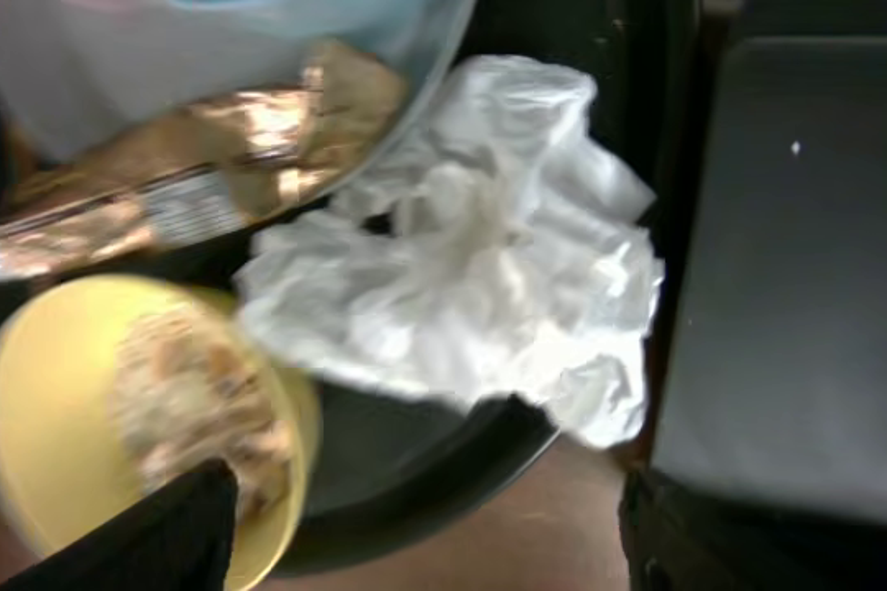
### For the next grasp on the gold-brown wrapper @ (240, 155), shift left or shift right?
Left, that's it.

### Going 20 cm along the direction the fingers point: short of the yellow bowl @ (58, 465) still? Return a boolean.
false

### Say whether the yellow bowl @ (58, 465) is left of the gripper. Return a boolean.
true

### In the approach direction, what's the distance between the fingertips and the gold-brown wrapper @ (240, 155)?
Around 10.3 cm to go.

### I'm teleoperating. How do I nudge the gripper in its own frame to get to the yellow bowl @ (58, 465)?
It's 13.6 cm left, 6.8 cm down and 7.9 cm forward in the gripper's frame.

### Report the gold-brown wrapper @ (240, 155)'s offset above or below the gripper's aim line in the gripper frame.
Move the gripper 4.1 cm up.

